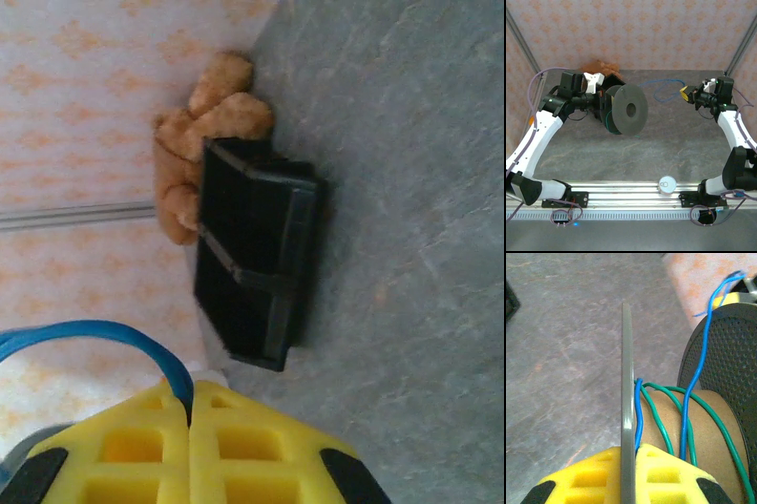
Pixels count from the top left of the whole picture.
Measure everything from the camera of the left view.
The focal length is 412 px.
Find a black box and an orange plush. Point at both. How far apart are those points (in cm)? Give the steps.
Black box: pixel (257, 252), depth: about 48.3 cm
Orange plush: pixel (204, 117), depth: about 52.5 cm
Offset in the image plane: about 18.4 cm
Depth offset = 52.5 - 48.3 = 4.2 cm
Distance = sqrt(offset in the image plane^2 + depth offset^2) = sqrt(18.4^2 + 4.2^2) = 18.9 cm
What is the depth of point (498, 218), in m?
0.258
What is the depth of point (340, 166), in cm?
39.4
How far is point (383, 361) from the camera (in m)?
0.368
